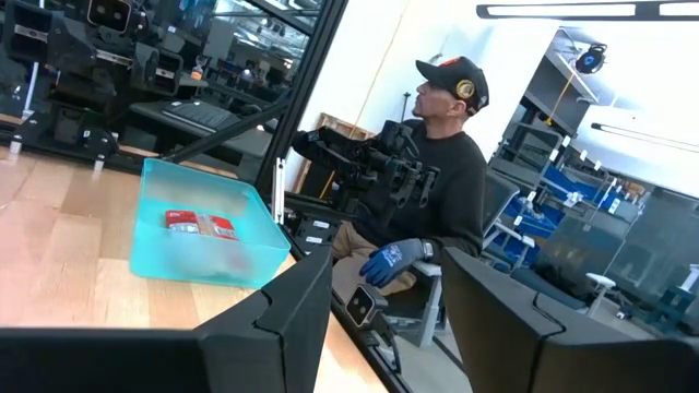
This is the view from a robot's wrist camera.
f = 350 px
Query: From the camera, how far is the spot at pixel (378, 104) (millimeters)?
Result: It's 3437mm away.
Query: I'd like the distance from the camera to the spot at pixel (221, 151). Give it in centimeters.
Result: That's 96.7cm.
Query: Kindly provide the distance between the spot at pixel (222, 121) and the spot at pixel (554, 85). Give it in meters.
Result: About 3.958m.
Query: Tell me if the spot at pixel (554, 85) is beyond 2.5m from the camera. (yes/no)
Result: Yes.
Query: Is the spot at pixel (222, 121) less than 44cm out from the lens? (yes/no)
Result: No.
